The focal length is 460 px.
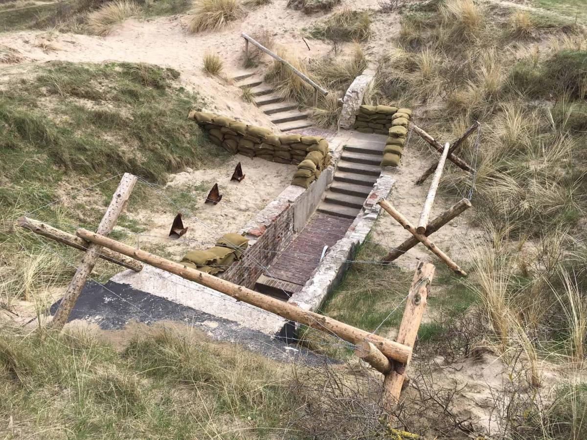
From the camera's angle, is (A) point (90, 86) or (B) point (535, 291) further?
(A) point (90, 86)

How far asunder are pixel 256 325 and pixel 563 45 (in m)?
9.95

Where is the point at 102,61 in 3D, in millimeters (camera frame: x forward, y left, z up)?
(9805, 4103, 3410)

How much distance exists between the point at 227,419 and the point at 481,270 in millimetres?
3128

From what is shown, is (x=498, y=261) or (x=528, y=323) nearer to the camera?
(x=528, y=323)

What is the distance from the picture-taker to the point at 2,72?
8234 millimetres

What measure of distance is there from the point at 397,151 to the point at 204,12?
7994mm

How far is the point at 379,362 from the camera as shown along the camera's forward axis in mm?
2965

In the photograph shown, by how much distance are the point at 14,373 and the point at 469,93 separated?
379 inches

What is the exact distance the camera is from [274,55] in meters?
11.3

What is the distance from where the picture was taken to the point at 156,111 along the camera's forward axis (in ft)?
30.0

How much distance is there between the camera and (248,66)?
12234 mm

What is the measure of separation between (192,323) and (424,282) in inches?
82.3

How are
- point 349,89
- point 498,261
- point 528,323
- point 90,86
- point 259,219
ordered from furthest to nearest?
1. point 349,89
2. point 90,86
3. point 259,219
4. point 498,261
5. point 528,323

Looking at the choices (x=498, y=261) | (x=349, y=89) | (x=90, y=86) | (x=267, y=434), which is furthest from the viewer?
(x=349, y=89)

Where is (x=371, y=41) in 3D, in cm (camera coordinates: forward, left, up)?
(1272, -217, 497)

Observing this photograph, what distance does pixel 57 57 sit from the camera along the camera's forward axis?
955 cm

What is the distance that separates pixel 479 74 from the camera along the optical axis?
407 inches

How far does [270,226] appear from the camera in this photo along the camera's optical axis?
7188 millimetres

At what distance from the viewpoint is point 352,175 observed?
382 inches

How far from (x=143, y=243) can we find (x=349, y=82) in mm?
7117

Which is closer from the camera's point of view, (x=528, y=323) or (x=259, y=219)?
(x=528, y=323)

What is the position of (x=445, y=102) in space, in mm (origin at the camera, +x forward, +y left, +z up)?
(10336, -3450, 2664)
